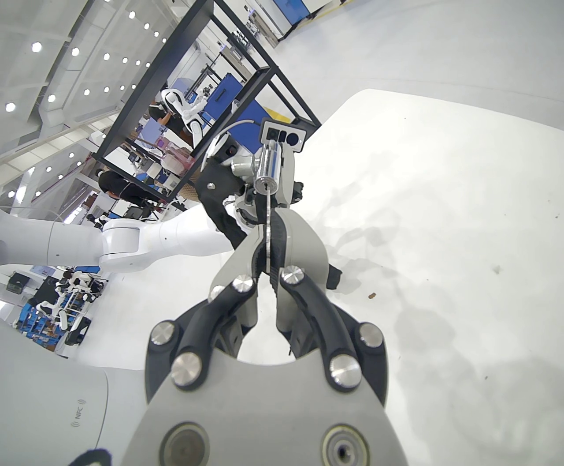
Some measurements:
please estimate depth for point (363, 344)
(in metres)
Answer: 0.066
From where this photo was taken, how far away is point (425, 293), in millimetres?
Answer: 232
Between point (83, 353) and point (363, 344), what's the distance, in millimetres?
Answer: 5666
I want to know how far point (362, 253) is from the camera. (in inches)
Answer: 12.4
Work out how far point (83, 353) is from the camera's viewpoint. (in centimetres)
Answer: 367.4
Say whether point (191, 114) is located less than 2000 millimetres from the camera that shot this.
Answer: no
